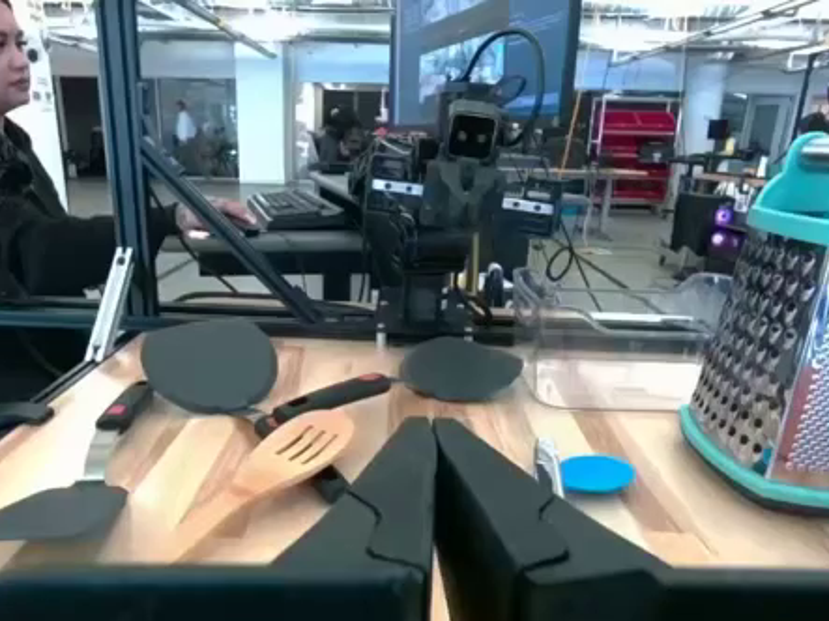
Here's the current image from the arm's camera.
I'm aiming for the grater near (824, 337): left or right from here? It's right for the grater near (824, 337).
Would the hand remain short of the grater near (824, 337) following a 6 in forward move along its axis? yes
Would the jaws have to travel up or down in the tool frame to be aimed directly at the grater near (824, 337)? It's down in the gripper's frame.
